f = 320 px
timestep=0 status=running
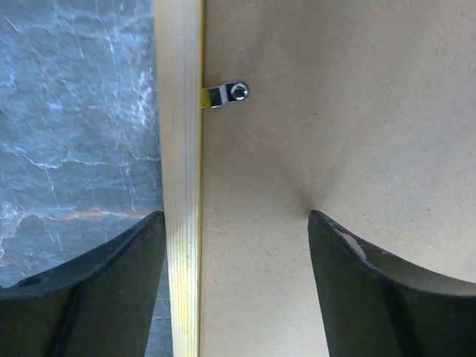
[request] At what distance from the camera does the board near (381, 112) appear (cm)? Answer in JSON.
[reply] {"answer_cm": 13.6}
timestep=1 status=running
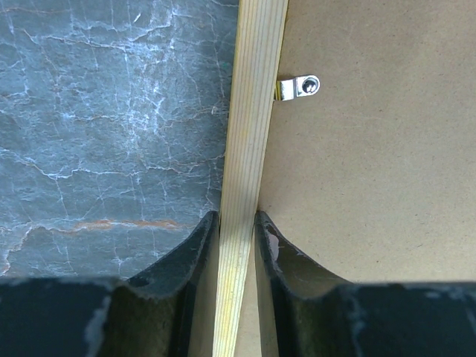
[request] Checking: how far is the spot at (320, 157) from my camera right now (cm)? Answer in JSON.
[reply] {"answer_cm": 14.2}
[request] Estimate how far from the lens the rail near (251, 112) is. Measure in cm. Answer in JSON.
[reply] {"answer_cm": 12.5}
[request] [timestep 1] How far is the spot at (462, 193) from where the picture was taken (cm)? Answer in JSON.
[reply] {"answer_cm": 15.0}
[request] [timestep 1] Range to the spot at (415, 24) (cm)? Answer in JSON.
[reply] {"answer_cm": 11.6}
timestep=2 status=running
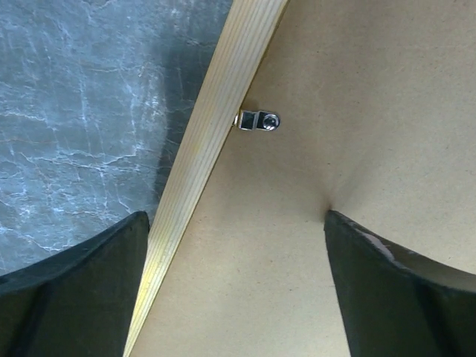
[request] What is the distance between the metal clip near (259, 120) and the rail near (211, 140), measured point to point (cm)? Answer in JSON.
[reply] {"answer_cm": 2.2}
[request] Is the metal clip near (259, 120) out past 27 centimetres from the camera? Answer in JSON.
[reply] {"answer": false}
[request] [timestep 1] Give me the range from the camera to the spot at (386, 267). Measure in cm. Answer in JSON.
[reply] {"answer_cm": 17.3}
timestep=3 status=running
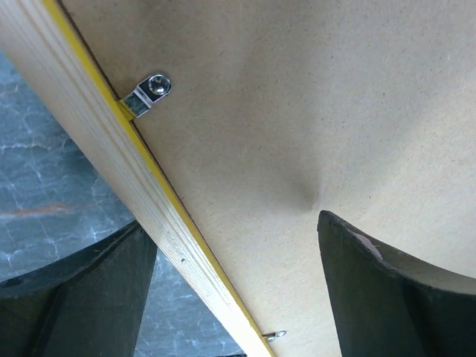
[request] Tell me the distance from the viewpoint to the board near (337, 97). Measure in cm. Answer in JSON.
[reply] {"answer_cm": 12.0}
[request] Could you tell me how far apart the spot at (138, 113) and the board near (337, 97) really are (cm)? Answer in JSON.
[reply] {"answer_cm": 7.2}
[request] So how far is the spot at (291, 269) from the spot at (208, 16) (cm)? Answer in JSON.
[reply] {"answer_cm": 14.3}
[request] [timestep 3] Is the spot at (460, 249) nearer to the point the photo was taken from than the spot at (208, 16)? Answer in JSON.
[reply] {"answer": false}
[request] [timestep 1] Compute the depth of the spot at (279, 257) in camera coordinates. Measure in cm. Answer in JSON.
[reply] {"answer_cm": 9.2}
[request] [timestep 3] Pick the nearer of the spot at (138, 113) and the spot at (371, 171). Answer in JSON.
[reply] {"answer": "spot at (138, 113)"}
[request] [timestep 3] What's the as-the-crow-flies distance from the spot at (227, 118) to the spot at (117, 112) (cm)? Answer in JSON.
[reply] {"answer_cm": 3.7}
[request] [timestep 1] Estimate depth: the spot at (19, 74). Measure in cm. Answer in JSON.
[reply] {"answer_cm": 12.8}
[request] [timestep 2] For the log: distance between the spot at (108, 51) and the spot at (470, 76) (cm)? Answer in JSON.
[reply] {"answer_cm": 14.0}
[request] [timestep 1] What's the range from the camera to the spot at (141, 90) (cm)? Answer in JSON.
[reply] {"answer_cm": 13.2}
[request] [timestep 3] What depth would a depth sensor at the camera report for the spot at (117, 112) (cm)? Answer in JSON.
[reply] {"answer_cm": 10.1}
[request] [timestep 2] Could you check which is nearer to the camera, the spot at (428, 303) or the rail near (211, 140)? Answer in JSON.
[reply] {"answer": "spot at (428, 303)"}
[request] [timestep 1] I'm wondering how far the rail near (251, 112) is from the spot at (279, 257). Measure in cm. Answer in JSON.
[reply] {"answer_cm": 5.9}
